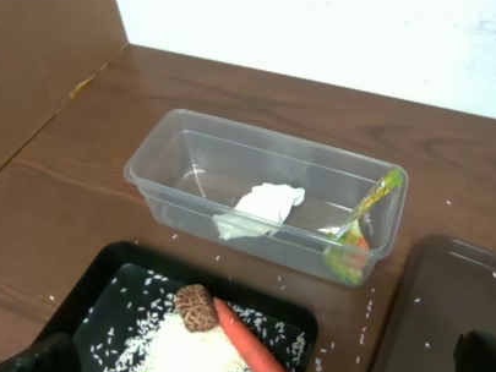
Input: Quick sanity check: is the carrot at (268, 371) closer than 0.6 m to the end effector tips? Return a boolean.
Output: True
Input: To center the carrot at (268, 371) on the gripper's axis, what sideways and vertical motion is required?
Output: The sideways and vertical offset from the gripper's axis to the carrot at (268, 371) is 0.1 cm left and 24.6 cm down.
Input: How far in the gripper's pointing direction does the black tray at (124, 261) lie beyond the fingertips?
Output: 34.4 cm or so.
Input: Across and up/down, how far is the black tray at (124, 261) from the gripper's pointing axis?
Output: The gripper should go 18.1 cm left and 19.9 cm down.
